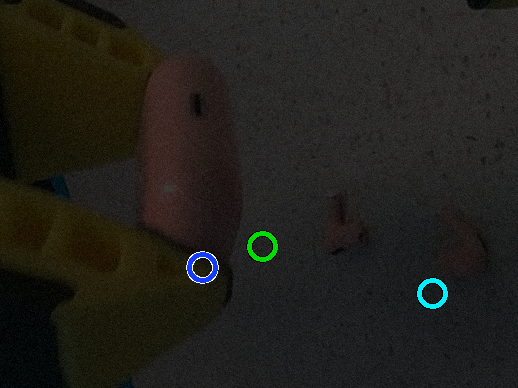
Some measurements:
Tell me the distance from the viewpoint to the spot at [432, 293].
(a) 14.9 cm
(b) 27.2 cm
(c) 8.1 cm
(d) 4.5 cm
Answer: (b)
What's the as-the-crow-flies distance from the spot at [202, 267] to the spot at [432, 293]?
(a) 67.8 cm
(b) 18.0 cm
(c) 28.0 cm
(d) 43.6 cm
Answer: (b)
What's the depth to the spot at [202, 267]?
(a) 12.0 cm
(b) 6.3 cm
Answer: (a)
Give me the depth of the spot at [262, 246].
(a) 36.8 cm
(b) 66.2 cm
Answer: (a)
